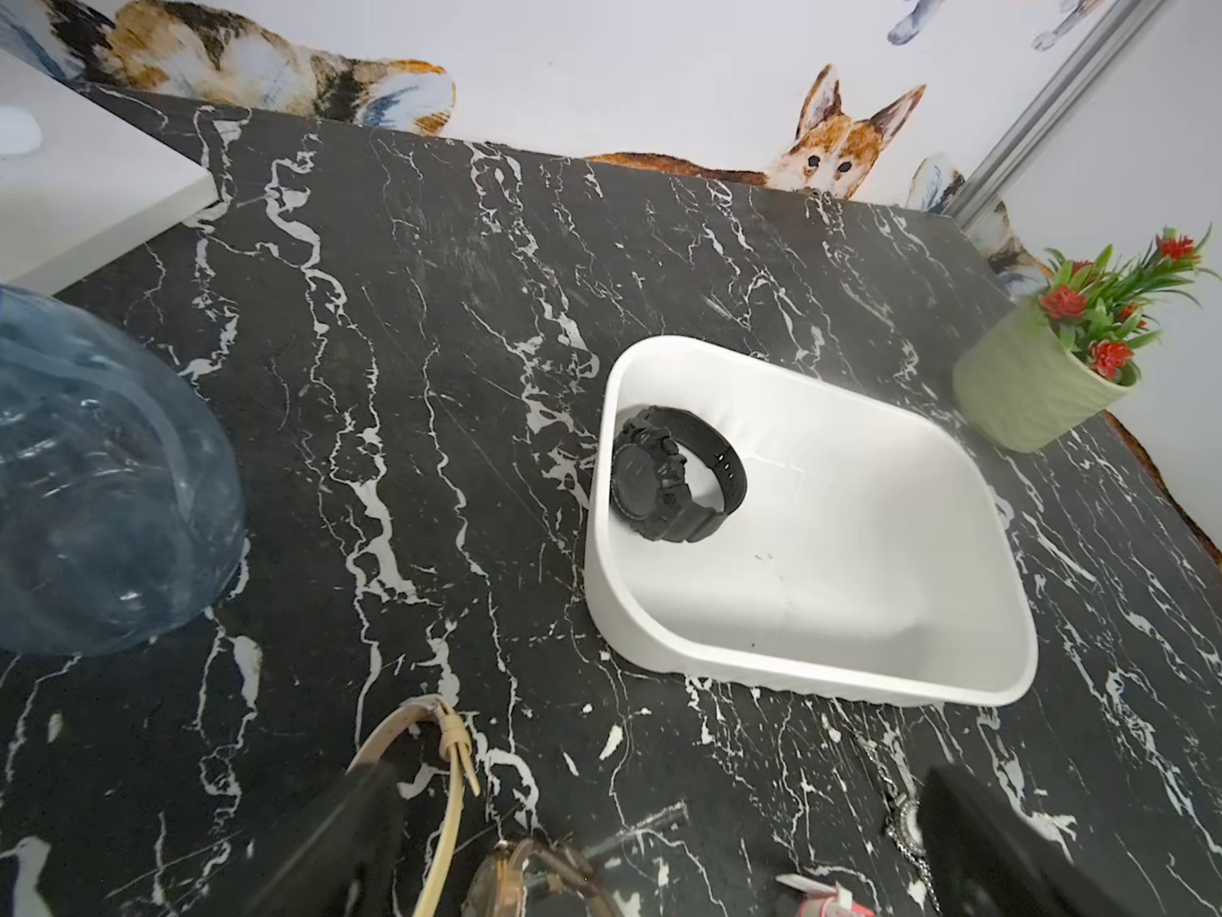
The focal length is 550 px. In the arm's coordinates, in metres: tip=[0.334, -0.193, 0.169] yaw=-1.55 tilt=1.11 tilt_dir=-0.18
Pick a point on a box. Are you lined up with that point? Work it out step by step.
Box: at (829, 546)
Going straight down, the gripper lands at: (531, 840)
Error right in the image ≈ 0.172 m
Error up in the image ≈ 0.152 m
Image right, in the arm's axes = (cos(yaw), sin(yaw)) = (cos(-1.55), sin(-1.55)) = (0.021, -1.000)
Image up, in the arm's axes = (-sin(yaw), cos(yaw)) = (1.000, 0.021)
Move = error right · image right + error up · image up = 0.172 · (0.021, -1.000) + 0.152 · (1.000, 0.021) = (0.156, -0.169) m
Goal = tip + move = (0.334, -0.193) + (0.156, -0.169) = (0.490, -0.362) m
Length of the move = √(0.156² + (-0.169)²) = 0.230 m
Lined up (within 0.02 m)? 0.230 ≥ 0.02, so no
